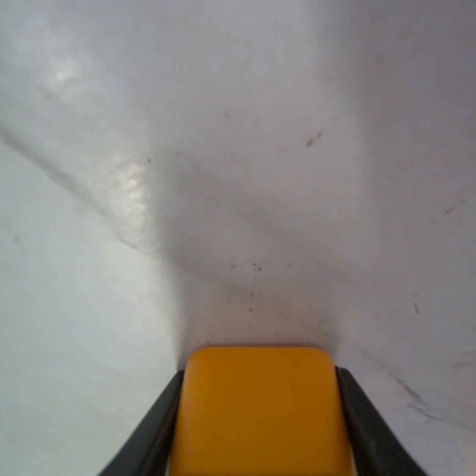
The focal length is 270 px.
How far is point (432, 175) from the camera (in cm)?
5.9
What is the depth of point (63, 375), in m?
0.089
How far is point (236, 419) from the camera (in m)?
0.072
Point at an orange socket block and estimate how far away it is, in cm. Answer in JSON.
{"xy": [261, 420], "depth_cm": 7.2}
